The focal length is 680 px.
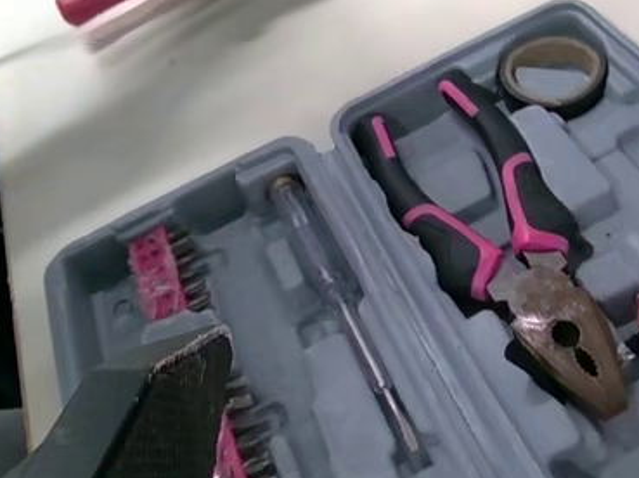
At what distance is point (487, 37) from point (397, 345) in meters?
0.138

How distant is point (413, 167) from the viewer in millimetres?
268

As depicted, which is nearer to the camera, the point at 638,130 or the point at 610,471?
the point at 610,471

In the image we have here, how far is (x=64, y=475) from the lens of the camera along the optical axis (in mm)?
63

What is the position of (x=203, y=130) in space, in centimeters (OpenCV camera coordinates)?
(-5.4, -5.1, 33.6)

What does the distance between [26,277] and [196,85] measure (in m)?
0.124

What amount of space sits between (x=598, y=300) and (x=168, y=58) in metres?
0.268

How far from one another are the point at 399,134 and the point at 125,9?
0.223 metres

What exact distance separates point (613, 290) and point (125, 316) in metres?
0.182

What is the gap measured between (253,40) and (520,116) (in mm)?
163

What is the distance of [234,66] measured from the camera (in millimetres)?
358

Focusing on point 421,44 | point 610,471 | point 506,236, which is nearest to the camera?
point 610,471

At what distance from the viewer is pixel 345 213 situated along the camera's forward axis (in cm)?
25.7

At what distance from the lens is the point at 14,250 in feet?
1.081

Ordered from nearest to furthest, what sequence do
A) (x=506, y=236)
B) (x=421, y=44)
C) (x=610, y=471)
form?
(x=610, y=471) < (x=506, y=236) < (x=421, y=44)

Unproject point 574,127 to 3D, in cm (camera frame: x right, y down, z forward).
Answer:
(9.8, -4.3, 25.7)

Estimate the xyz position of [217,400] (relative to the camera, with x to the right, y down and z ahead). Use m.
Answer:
(-0.014, 0.023, 0.097)

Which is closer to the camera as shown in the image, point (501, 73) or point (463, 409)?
point (463, 409)

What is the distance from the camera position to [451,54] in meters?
0.279

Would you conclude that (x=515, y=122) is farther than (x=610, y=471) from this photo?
Yes

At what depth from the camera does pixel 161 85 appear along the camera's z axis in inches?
14.52

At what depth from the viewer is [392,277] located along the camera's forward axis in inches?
9.14

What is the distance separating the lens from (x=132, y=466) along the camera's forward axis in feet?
0.222
